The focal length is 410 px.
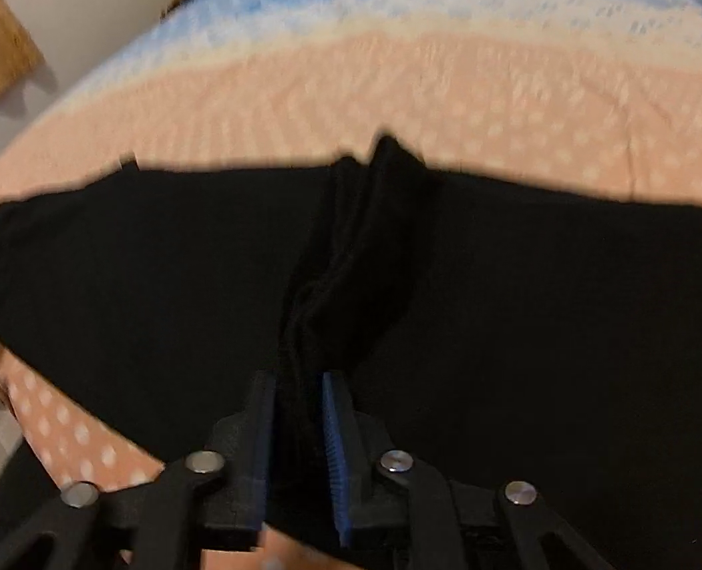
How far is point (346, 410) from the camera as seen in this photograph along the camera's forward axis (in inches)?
3.92

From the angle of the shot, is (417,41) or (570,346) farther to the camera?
(417,41)

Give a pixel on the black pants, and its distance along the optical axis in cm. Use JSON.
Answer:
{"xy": [521, 296], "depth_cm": 14.3}

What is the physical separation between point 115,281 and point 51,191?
203 millimetres

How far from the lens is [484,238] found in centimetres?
16.0

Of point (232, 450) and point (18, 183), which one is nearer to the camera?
point (232, 450)

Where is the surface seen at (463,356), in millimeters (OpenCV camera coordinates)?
(39, 24, 137)

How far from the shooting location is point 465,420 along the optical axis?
0.406 feet

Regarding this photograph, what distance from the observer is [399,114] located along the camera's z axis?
24.2cm

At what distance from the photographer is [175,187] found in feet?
0.755

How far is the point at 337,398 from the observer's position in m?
0.105

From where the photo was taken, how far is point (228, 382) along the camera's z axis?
0.157 m

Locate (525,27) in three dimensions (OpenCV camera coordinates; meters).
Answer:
(0.183, -0.249, 0.323)

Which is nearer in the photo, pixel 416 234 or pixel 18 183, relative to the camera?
pixel 416 234

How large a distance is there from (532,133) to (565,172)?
0.130 ft

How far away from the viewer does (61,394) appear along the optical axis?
0.611 feet

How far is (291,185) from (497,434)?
14.6 centimetres

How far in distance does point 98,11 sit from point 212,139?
6.520 ft
